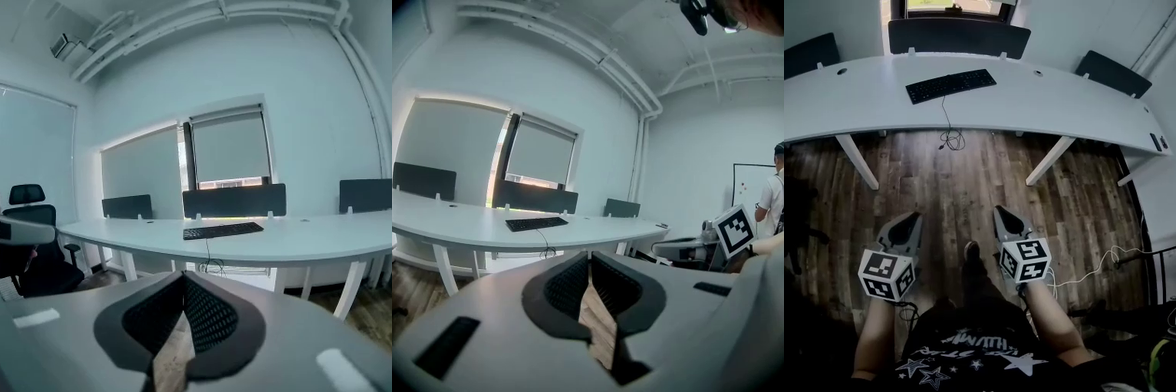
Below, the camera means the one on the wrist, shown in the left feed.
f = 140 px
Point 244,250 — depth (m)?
Close to 0.52 m.
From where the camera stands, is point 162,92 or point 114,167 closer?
Point 162,92 is closer.
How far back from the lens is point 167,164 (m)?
It's 1.42 m away.
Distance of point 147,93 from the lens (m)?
Depth: 1.31 m.
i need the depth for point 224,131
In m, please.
Looks like 1.29 m.
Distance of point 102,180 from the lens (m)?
That's 1.77 m.
